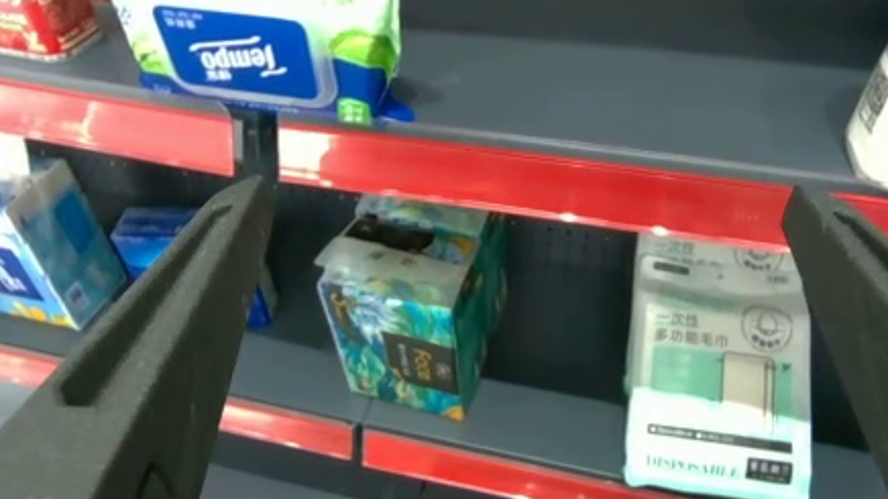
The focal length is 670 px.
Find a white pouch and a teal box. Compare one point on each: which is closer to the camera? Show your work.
White pouch: at (715, 365), depth: about 62.9 cm
Teal box: at (412, 316), depth: about 56.7 cm
Depths: 56.7 < 62.9
Closer to the camera: teal box
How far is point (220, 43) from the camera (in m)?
0.370
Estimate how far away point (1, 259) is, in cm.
67.7
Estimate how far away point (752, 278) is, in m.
0.662
